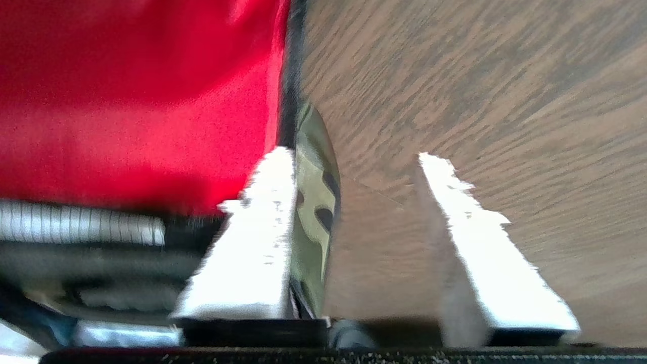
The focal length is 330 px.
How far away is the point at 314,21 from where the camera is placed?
0.683 ft

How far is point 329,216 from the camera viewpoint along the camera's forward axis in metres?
0.369

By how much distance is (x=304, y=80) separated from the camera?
239 millimetres

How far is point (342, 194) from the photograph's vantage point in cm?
33.2

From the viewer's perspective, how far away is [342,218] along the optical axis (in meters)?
0.362
